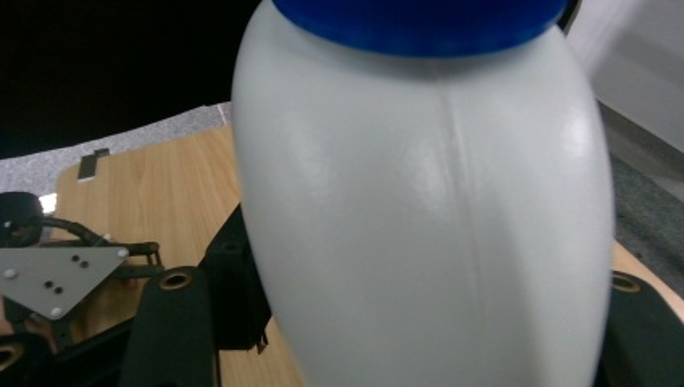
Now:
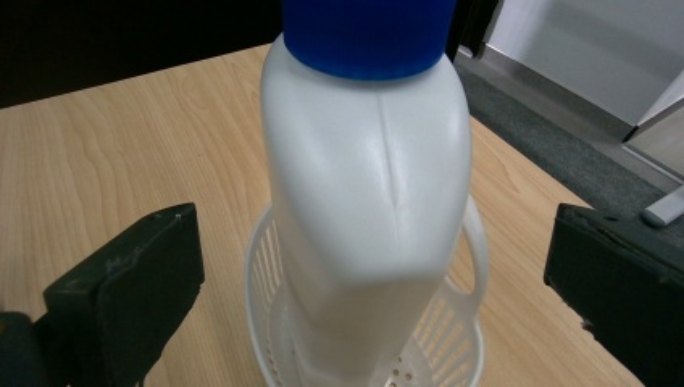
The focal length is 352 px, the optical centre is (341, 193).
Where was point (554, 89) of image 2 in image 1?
[616, 120]
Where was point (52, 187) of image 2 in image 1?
[209, 212]
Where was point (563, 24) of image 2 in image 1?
[633, 56]
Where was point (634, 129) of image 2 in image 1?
out of view
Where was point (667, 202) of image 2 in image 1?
out of view
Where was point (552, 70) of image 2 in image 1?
[616, 100]
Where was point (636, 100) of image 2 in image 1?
out of view
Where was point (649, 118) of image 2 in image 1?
out of view
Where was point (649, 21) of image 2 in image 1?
out of view
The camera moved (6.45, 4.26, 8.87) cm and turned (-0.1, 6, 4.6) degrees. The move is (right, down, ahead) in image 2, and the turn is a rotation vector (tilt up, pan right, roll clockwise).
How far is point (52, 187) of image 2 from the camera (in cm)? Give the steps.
Match in image 1: (209, 212)
Lens distortion: small
Corrected for the turn = (209, 212) rotated by (0.1, -6, -4.6) degrees = (167, 225)
Shift in x = 167 - 52 = 115 px
Pixels from centre = 167 - 341 = -174 px
Depth = (focal length * move right - pixels from centre * move ahead) / shift = (352 * 6.45 - (-174) * 8.87) / 115 = (2270.4 - (-1543.38)) / 115 = 3813.78 / 115 = 33.2 cm
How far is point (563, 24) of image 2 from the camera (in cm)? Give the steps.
Match in image 1: (633, 56)
Lens distortion: small
Corrected for the turn = (633, 56) rotated by (0.1, -6, -4.6) degrees = (565, 46)
Shift in y = 46 - 24 = 22 px
Pixels from centre = 46 - 193 = -147 px
Depth = (focal length * move down - pixels from centre * move ahead) / shift = (352 * 4.26 - (-147) * 8.87) / 22 = (1499.52 - (-1303.89)) / 22 = 2803.41 / 22 = 127.4 cm
